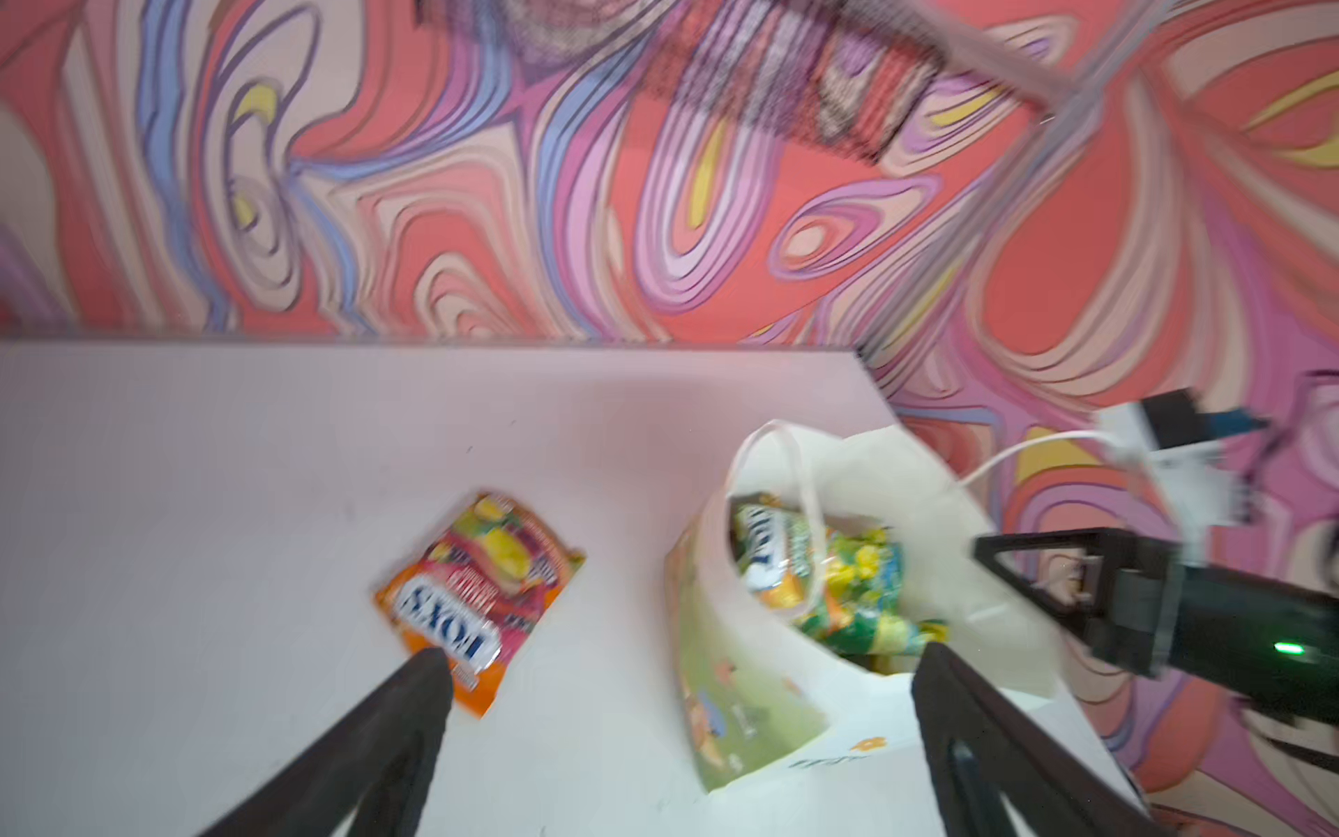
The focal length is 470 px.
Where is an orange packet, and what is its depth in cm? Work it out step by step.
Location: (467, 600)
Edge pixels: (426, 550), (528, 635)
Size in the image = √((528 - 426)² + (635 - 550)²) = 133 px
True size ≈ 11.6 cm
Distance from the camera = focal length × true size / size in the image = 470 × 11.6 / 133 = 41.0 cm
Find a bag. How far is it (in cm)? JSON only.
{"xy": [783, 707], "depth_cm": 29.5}
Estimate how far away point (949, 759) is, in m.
0.077
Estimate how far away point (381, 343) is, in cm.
58.5
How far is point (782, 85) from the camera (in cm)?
53.5
